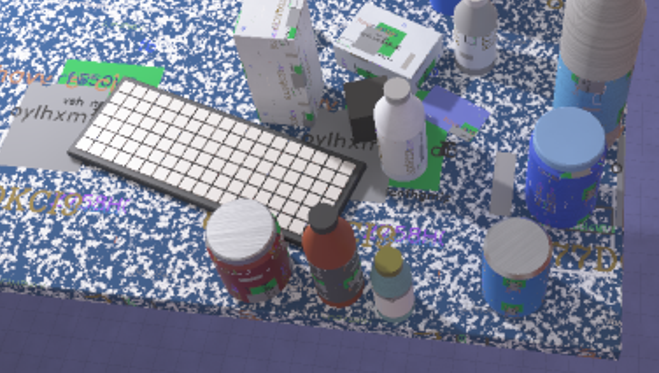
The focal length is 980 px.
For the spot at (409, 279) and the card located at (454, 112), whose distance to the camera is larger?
The card located at (454, 112)

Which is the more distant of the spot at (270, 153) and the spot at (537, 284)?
The spot at (270, 153)

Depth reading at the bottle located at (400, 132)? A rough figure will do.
Approx. 112 centimetres

